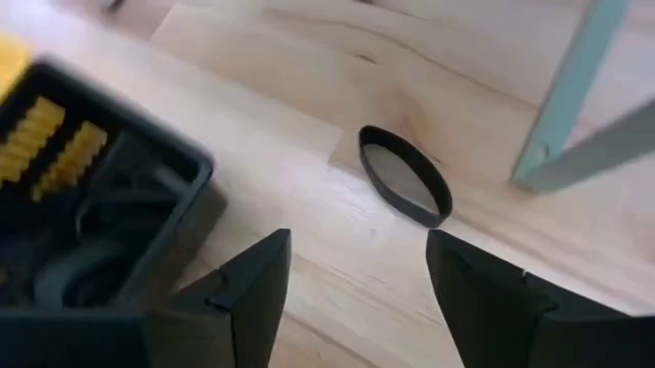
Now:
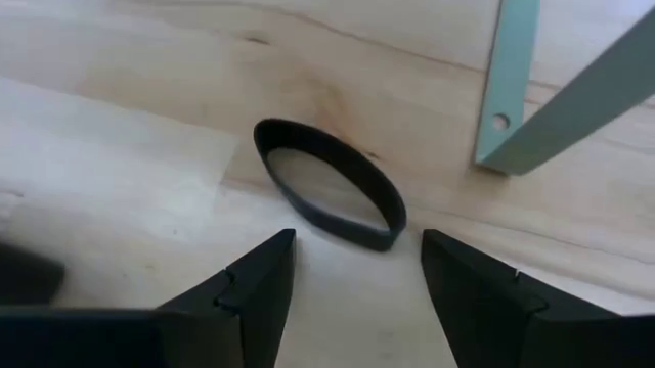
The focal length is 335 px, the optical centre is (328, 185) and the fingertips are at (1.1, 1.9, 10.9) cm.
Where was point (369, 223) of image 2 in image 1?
[425, 207]
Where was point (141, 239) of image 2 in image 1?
[273, 192]
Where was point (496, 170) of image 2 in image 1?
[528, 187]
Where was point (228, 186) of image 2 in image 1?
[333, 164]
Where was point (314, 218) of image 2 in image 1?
[387, 196]
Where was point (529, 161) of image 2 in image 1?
[554, 185]
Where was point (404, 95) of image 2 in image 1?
[471, 118]
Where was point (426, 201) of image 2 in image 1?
[471, 199]
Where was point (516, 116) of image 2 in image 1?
[555, 147]
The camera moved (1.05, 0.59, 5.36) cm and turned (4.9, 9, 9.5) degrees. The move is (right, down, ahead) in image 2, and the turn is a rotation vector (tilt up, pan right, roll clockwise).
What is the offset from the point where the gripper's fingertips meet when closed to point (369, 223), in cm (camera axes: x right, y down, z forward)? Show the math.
In image 1: (425, 207)
Lens distortion: small
With the camera's turn undone = (425, 207) rotated by (-4.9, -9, -9.5) degrees = (375, 223)
Disparity in x = 375 - 369 = 6 px, too small to triangulate
Depth ≈ 11.6 cm
Right of the camera = (x - centre x) × depth / focal length = (369 - 328) × 11.6 / 335 = 1.4 cm
Down from the camera = (y - centre y) × depth / focal length = (223 - 185) × 11.6 / 335 = 1.3 cm
From the fingertips = (right, down, depth) - fingertips = (1.4, 1.3, 11.6) - (1.1, 1.9, 10.9) = (0.3, -0.6, 0.7) cm
Would closing now pinch that exact spot? maybe
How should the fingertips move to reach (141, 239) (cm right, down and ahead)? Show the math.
In image 1: (273, 192)
Lens distortion: small
With the camera's turn undone = (273, 192) rotated by (-4.9, -9, -9.5) degrees = (221, 235)
Disparity in x = 221 - 141 = 80 px
Pixels from centre = 221 - 328 = -107 px
Depth = (focal length × move right - pixels from centre × move ahead) / disparity = (335 × 1.05 - (-107) × 5.36) / 80 = (351.75 - (-573.52)) / 80 = 925.27 / 80 = 11.6 cm
Right of the camera = (x - centre x) × depth / focal length = (141 - 328) × 11.6 / 335 = -6.5 cm
Down from the camera = (y - centre y) × depth / focal length = (239 - 185) × 11.6 / 335 = 1.9 cm
From the fingertips = (right, down, depth) - fingertips = (-6.5, 1.9, 11.6) - (1.1, 1.9, 10.9) = (-7.6, 0.0, 0.7) cm
Would closing now pinch that exact spot? no
